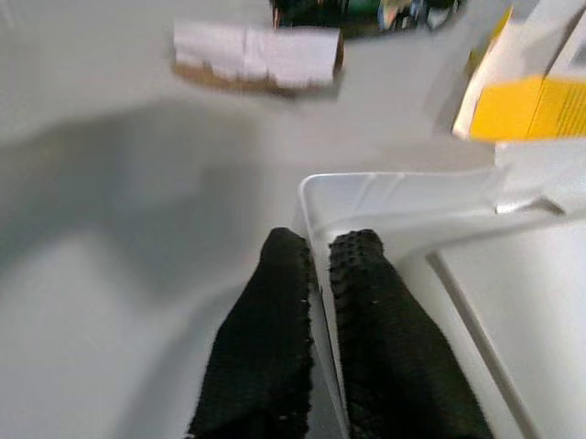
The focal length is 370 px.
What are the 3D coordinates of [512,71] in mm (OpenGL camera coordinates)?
(107, 70, -181)

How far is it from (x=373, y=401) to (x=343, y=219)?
9.0 cm

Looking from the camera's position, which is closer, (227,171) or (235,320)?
(235,320)

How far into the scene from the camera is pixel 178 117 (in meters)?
0.183

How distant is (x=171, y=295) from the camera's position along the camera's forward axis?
13.0 cm

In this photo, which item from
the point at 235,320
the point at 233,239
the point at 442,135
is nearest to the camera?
the point at 235,320

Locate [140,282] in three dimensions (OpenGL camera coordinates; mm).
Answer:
(-55, -25, -133)

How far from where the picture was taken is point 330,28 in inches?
7.77

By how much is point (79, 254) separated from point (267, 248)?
0.293ft

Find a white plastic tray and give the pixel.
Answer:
(403, 196)

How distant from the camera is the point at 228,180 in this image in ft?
0.523

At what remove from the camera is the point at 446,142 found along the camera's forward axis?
0.561 feet

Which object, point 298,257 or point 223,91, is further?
point 223,91

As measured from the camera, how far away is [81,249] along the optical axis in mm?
141

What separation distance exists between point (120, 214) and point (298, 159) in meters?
0.078

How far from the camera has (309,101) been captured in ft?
0.624

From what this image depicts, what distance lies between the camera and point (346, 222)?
14.5 centimetres

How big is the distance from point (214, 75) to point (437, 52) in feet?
0.418
